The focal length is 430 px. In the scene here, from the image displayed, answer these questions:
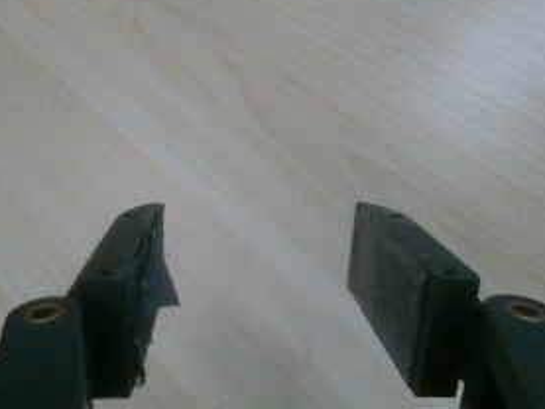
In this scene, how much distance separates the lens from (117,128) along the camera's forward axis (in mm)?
199

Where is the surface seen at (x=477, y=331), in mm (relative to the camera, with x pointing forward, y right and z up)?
(73, 32, -20)

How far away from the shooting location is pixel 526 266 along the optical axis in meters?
0.184

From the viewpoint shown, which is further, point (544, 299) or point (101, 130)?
point (101, 130)

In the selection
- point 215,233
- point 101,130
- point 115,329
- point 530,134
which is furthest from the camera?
point 530,134

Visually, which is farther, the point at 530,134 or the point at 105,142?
the point at 530,134

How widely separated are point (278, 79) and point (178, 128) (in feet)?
0.198

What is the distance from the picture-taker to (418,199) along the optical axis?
0.642 feet

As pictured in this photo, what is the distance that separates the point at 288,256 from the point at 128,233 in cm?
9.8

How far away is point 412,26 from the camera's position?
10.04 inches

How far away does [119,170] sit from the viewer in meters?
0.188

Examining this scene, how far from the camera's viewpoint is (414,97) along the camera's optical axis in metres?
0.226

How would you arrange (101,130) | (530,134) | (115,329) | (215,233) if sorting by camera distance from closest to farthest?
(115,329) → (215,233) → (101,130) → (530,134)

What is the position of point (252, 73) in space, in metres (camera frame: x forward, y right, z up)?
(0.226, -0.011, 0.069)

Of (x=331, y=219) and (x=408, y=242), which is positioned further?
(x=331, y=219)

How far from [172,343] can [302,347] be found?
0.047 meters

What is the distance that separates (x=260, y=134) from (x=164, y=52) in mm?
77

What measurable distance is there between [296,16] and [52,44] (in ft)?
0.458

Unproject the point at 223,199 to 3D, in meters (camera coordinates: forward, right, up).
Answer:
(0.186, -0.022, 0.002)

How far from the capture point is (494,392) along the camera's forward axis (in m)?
0.067

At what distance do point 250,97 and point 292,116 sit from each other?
2.4 centimetres

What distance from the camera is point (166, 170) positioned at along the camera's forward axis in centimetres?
19.0

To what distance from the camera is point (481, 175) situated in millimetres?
205
